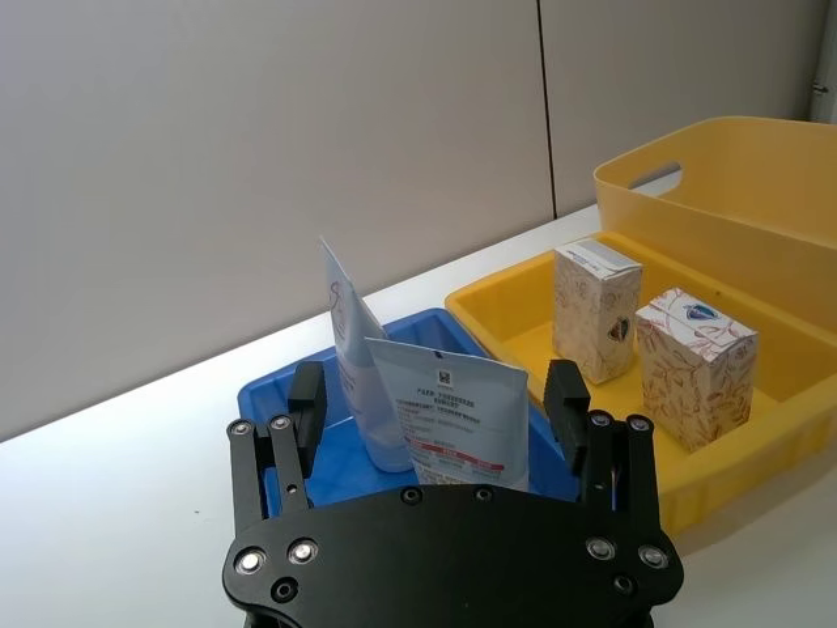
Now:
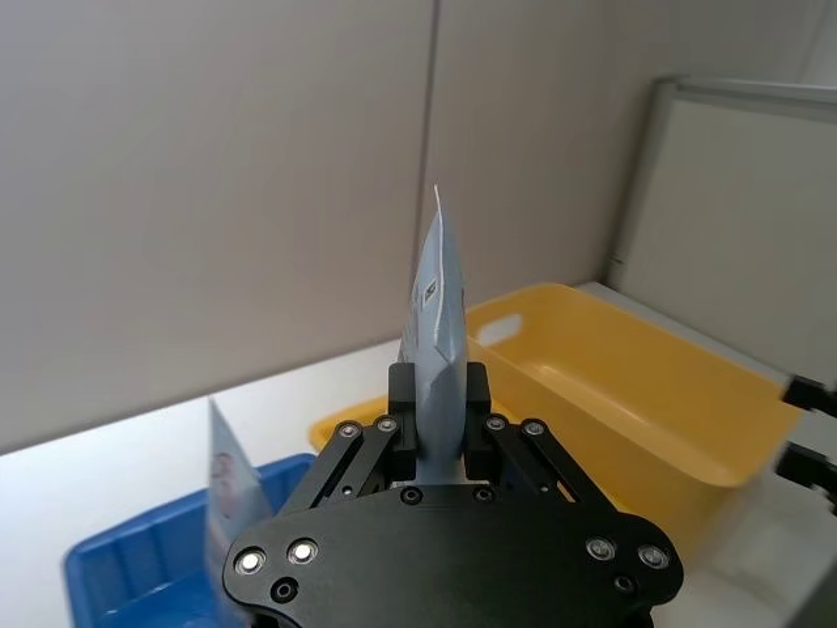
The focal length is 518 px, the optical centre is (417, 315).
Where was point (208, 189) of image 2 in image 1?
[316, 79]
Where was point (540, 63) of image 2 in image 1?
out of view
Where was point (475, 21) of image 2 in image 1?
out of view
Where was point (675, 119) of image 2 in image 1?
out of view
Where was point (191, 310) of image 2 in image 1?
[326, 208]
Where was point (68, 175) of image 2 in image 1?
[194, 88]
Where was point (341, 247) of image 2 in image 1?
[461, 123]
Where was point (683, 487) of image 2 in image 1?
out of view
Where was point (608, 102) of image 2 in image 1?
out of view
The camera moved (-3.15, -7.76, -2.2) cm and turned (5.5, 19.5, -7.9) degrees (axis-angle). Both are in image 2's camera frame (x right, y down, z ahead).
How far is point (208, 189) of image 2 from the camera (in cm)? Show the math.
Match in image 1: (316, 79)
Lens distortion: small
Without the rotation = (316, 79) rotated by (-5.5, -19.5, 7.9) degrees = (156, 87)
Shift in y = 87 - 189 = -102 px
Pixels from centre = 87 - 315 = -228 px
Depth = (focal length * move down - pixels from centre * move ahead) / shift = (518 * (-7.76) - (-228) * (-2.2)) / (-102) = (-4019.68 - 501.6) / (-102) = -4521.28 / (-102) = 44.3 cm
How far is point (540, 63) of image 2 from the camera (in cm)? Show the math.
Match in image 1: out of view, so can't triangulate
Depth by eye: about 61.1 cm
